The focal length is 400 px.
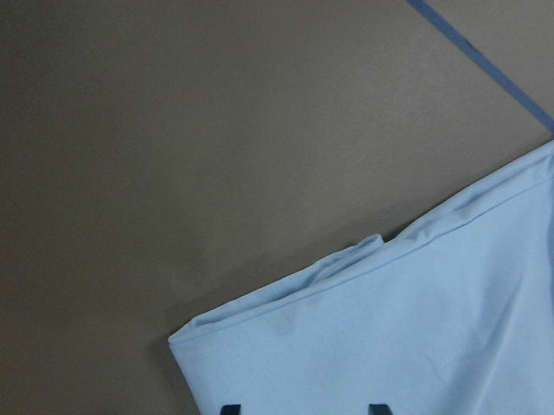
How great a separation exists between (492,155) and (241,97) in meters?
0.179

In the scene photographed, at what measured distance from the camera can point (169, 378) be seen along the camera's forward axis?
19.8 centimetres

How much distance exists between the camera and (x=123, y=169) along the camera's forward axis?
0.649 feet

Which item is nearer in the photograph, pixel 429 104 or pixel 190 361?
pixel 190 361

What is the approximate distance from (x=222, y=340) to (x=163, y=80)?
0.136m

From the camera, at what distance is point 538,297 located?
281 mm

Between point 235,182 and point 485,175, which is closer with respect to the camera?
point 235,182

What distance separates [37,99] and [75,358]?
0.122 metres

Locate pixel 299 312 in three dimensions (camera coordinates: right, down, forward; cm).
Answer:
(1.2, 5.6, 21.8)

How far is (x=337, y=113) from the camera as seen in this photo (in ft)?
0.787

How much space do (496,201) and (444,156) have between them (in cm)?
4.8

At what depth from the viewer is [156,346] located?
0.197 metres

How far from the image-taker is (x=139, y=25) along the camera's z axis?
8.07 inches

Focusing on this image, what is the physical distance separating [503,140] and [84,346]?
0.288 metres

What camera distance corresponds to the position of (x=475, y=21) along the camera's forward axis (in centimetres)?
28.0

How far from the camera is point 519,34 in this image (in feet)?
0.965

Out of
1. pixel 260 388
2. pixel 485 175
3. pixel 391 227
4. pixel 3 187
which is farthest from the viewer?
pixel 485 175

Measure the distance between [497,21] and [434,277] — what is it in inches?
7.50

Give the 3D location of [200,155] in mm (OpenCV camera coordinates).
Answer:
(-40, -29, 211)

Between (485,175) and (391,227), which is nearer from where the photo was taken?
(391,227)

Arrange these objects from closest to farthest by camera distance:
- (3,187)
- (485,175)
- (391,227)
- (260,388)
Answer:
(3,187) < (260,388) < (391,227) < (485,175)

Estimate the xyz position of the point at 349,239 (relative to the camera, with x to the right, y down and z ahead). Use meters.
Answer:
(0.043, 0.018, 0.240)

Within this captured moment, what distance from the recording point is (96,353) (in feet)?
0.618
